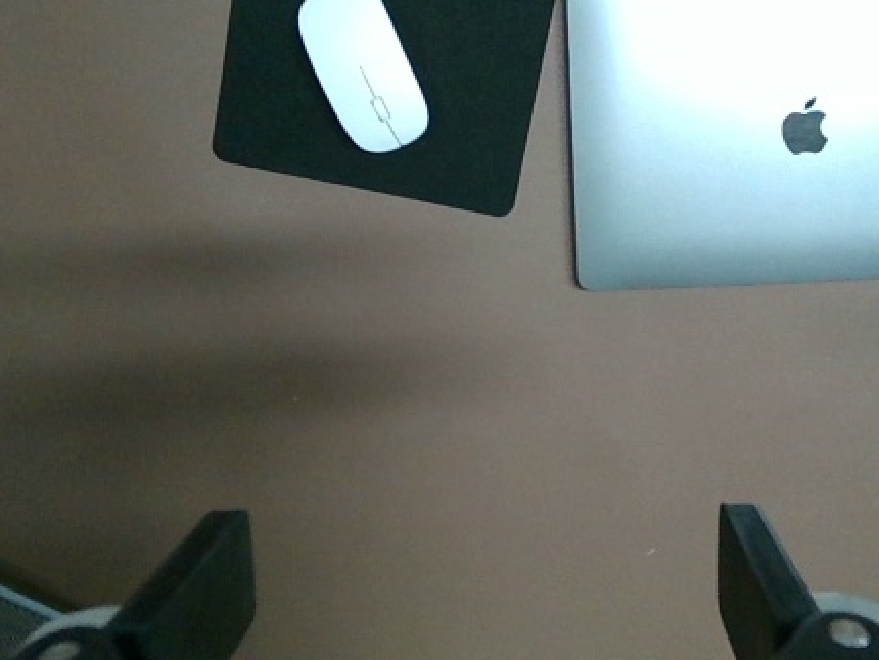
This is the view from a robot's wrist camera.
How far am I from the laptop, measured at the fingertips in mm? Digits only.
419

